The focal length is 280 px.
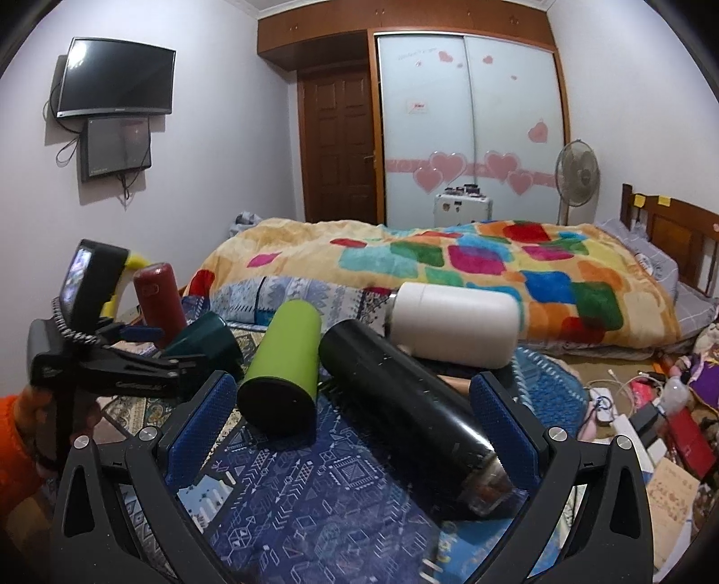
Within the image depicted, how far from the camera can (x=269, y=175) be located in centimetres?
225.2

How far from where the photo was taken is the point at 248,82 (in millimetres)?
1669

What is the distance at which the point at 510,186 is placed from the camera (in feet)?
5.58

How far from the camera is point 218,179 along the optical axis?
5.354 ft

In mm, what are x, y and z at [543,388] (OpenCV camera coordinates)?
(246, 117, 281)

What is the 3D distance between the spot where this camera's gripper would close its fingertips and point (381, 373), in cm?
7.7

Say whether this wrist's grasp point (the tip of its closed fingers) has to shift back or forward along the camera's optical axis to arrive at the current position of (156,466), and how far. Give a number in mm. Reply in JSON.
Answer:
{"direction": "back", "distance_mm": 79}

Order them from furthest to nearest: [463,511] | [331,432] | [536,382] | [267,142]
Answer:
1. [267,142]
2. [536,382]
3. [331,432]
4. [463,511]

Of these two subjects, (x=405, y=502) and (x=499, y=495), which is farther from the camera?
(x=405, y=502)

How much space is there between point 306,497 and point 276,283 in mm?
478

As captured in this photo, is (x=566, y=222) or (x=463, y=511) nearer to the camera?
(x=463, y=511)

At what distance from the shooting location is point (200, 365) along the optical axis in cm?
21.3

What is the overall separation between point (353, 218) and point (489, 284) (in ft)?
7.58

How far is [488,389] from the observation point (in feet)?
0.30

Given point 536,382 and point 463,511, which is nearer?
point 463,511

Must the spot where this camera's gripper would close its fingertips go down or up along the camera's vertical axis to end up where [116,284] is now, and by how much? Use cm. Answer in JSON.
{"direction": "up", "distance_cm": 4.5}

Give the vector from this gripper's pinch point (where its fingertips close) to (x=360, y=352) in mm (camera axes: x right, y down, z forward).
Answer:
(6, 9, 97)

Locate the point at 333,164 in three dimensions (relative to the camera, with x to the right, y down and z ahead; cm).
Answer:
(-18.1, -134.5, 256.6)

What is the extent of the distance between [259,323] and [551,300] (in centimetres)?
67.0

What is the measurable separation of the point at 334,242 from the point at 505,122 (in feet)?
5.96

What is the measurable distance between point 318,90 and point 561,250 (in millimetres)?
2710

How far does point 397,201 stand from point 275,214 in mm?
1150

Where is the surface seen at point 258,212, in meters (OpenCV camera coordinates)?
(-0.780, -0.716, 2.156)

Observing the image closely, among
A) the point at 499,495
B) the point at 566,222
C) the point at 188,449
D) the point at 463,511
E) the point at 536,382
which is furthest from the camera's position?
the point at 566,222

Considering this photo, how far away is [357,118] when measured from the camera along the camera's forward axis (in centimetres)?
230.1

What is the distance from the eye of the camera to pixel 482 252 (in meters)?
0.73

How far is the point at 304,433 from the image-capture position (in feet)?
0.70
